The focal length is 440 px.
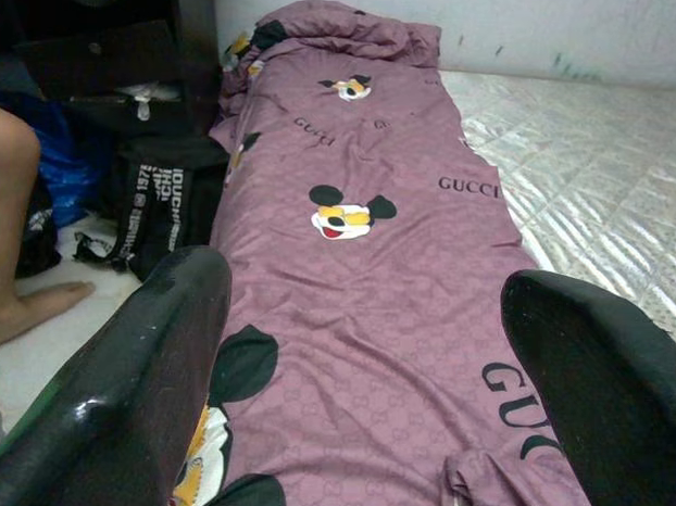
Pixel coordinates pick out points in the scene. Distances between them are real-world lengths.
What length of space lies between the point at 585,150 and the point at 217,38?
94.6cm

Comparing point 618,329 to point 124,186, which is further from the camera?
point 124,186

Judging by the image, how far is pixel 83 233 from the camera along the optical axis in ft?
3.687

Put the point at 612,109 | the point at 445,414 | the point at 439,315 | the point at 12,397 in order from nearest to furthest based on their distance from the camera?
the point at 445,414 → the point at 439,315 → the point at 12,397 → the point at 612,109

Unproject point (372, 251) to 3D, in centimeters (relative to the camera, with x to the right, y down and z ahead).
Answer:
(4.7, -0.2, 60.7)

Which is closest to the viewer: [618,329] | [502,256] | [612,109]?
[618,329]

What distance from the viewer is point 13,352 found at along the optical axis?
894 mm

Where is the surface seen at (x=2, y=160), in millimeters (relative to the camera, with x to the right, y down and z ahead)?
(-518, -144, 683)

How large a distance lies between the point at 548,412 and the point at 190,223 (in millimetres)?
992

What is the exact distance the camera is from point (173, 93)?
0.939 m

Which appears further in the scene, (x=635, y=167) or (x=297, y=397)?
(x=635, y=167)

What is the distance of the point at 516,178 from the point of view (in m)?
0.829

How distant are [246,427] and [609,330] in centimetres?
39.1

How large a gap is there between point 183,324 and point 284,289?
467 mm

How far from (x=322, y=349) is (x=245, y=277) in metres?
0.153

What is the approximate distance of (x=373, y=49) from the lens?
1132 mm

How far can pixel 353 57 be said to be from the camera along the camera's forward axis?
3.719 ft

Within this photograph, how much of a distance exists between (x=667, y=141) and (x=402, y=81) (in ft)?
2.143

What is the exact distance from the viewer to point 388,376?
455 millimetres

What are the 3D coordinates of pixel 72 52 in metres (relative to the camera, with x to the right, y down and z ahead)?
(-0.509, -0.384, 0.843)

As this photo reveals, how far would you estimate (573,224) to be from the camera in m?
0.730

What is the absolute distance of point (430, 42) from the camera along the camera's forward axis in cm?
112.0

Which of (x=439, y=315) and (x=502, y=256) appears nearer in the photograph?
(x=439, y=315)
